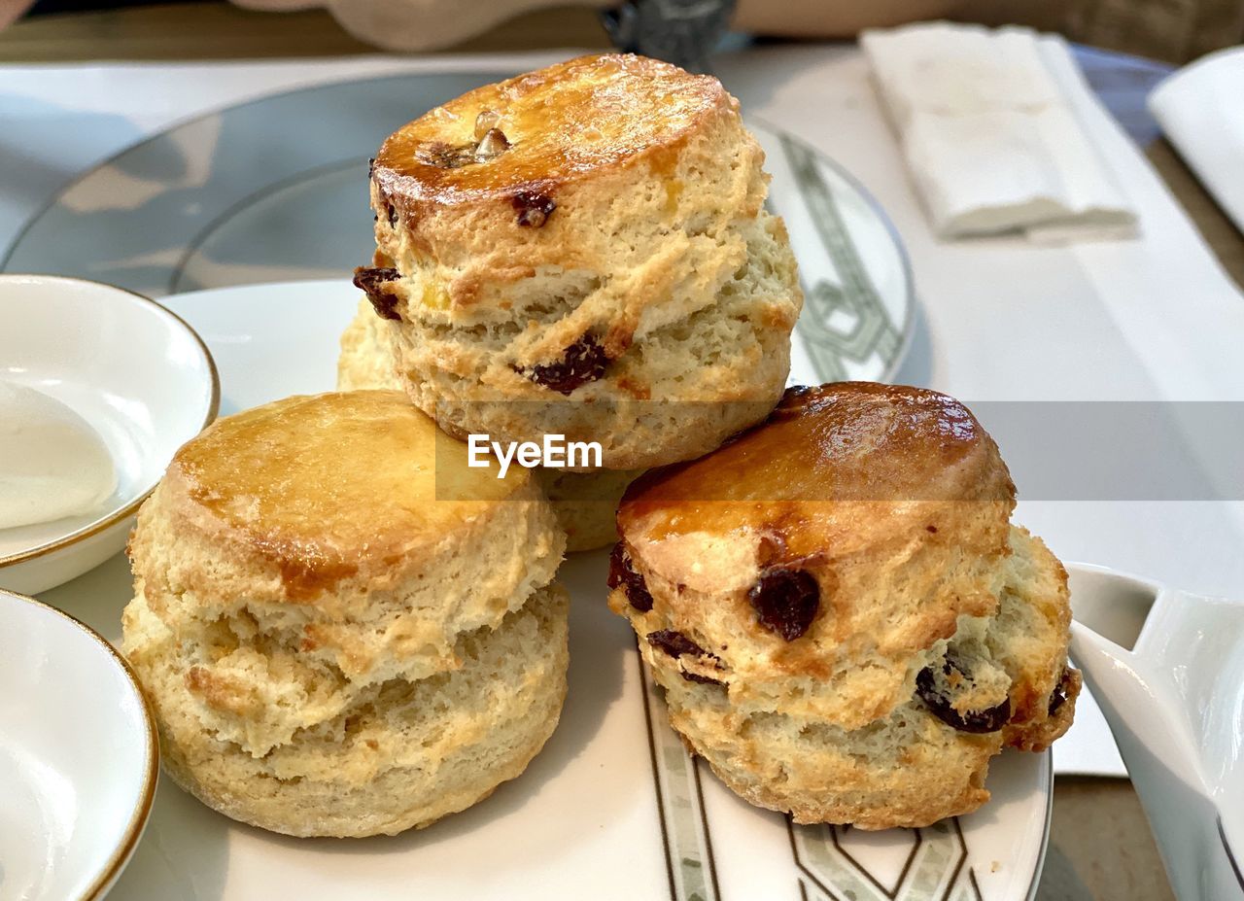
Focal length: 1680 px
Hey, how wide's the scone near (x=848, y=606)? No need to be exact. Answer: About 6 centimetres
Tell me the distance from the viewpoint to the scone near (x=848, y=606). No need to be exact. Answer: About 23 centimetres
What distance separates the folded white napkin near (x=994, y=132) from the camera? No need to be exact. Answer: About 46 centimetres
